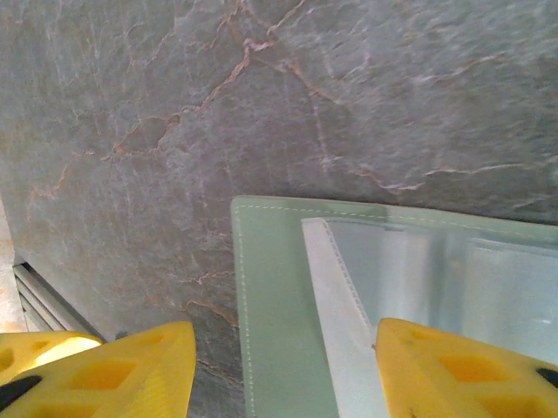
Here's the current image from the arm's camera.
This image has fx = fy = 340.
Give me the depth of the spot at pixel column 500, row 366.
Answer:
0.065 meters.
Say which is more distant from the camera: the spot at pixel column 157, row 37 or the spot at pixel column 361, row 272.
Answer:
The spot at pixel column 157, row 37 is the more distant one.
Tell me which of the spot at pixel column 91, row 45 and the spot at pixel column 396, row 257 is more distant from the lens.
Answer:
The more distant is the spot at pixel column 91, row 45.
